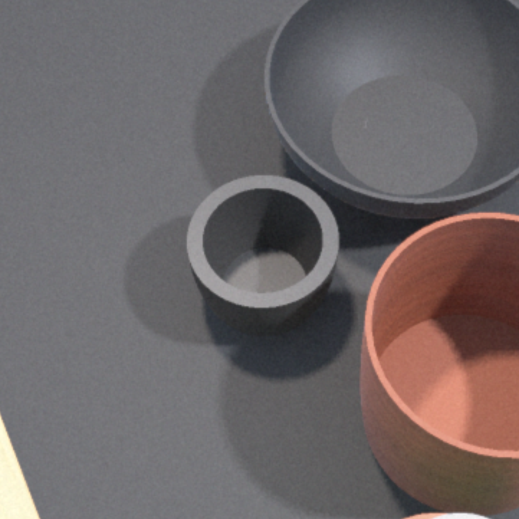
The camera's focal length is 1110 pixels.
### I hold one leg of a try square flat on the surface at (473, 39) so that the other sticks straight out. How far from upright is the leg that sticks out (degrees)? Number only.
51

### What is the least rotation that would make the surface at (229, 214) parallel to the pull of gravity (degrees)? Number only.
4

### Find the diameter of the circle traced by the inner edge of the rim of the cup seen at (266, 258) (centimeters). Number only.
4

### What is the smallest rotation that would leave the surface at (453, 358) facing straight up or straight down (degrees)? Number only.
0

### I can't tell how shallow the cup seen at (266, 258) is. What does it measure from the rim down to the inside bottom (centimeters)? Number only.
3

